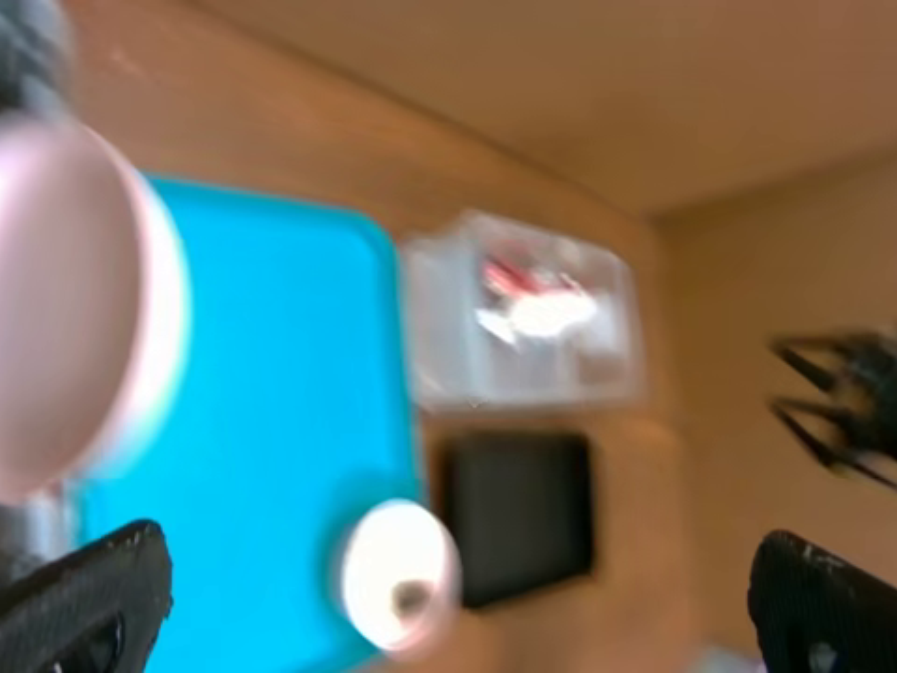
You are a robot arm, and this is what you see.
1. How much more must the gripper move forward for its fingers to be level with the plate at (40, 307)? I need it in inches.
8.3 inches
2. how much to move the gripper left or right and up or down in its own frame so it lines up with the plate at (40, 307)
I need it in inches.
left: 8.4 inches, down: 1.9 inches
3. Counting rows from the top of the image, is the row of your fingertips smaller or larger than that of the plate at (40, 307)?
larger
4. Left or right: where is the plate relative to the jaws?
left
